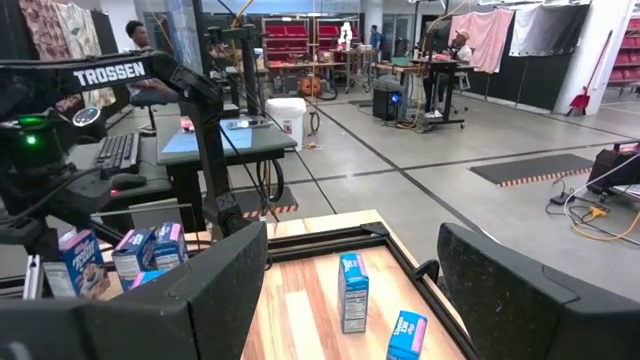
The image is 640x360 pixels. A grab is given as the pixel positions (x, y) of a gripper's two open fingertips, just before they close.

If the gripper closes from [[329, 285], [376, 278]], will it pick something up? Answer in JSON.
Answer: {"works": true}

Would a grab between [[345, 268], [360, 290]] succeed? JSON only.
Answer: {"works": false, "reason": "too_narrow"}

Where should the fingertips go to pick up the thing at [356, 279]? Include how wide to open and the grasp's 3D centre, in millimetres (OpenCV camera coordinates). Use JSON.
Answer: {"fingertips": [[333, 281], [371, 279]], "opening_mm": 67, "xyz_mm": [50, 174, 563]}

